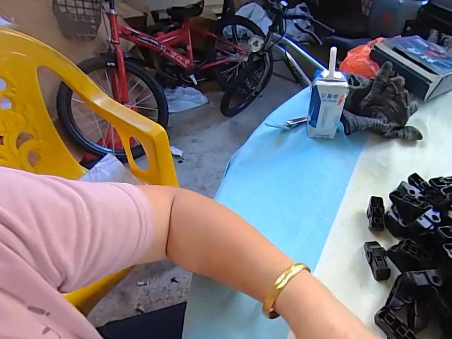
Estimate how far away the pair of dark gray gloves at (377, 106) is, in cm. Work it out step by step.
Endpoints: (342, 109), (417, 109)
Physical size ≈ 12.4 cm
Apparent size = 417 − 342 = 75 px
Focal length ≈ 300 px
Distance = focal length × physical size / apparent size = 300 × 12.4 / 75 = 49.6 cm
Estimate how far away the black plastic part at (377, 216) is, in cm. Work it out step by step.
Endpoints: (375, 196), (375, 232)
Physical size ≈ 4.7 cm
Apparent size = 232 − 196 = 36 px
Distance = focal length × physical size / apparent size = 300 × 4.7 / 36 = 39.2 cm
